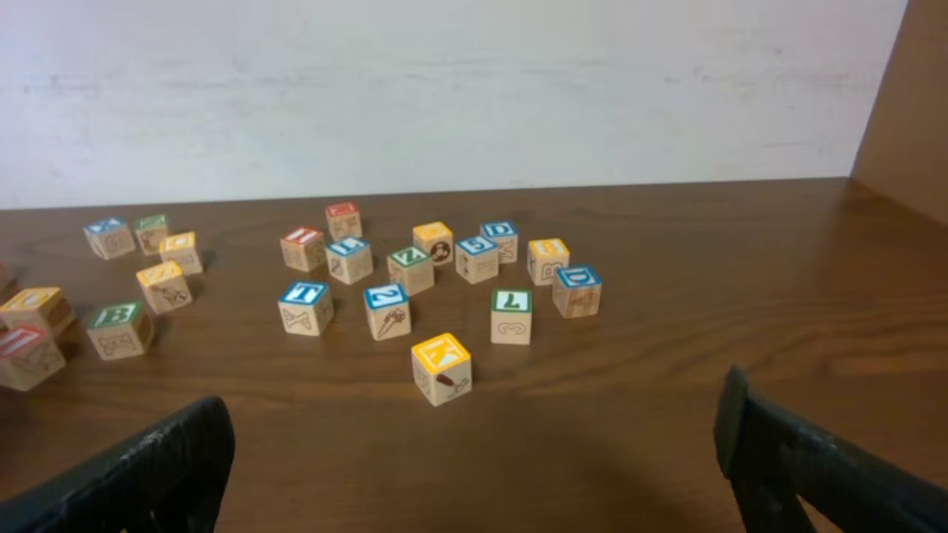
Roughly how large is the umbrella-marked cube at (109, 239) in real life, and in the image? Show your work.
True size ~ 3.7 cm
Opposite edges: (103, 221), (115, 256)
Apparent size = sqrt((115 - 103)**2 + (256 - 221)**2) = 37 px
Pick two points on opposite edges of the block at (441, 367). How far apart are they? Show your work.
True size ~ 4.1 cm
Opposite edges: (430, 339), (454, 397)
Apparent size = sqrt((454 - 430)**2 + (397 - 339)**2) = 63 px
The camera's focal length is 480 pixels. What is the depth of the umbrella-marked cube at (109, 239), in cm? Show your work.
Depth = focal length * true size / apparent size = 480 * 3.7 / 37 = 48.0 cm
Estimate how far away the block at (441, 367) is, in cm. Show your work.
Depth = focal length * true size / apparent size = 480 * 4.1 / 63 = 31.2 cm
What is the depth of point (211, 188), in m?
0.596
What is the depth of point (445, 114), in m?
0.573
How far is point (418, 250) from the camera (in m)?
0.426
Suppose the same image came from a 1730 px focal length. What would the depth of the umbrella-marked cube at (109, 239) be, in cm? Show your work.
Depth = focal length * true size / apparent size = 1730 * 3.7 / 37 = 173.0 cm
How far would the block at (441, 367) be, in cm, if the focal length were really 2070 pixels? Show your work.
Depth = focal length * true size / apparent size = 2070 * 4.1 / 63 = 134.7 cm
